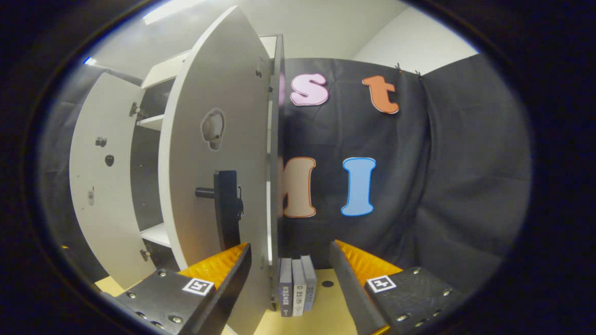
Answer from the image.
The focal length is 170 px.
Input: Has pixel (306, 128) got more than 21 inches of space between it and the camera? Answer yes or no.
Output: yes
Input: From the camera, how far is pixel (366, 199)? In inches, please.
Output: around 28.9 inches
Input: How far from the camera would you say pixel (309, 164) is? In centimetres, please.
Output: around 73.9 centimetres
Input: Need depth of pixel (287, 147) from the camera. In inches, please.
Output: around 29.2 inches
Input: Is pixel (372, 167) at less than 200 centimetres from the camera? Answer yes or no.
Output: yes
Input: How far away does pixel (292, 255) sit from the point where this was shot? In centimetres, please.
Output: around 73.9 centimetres
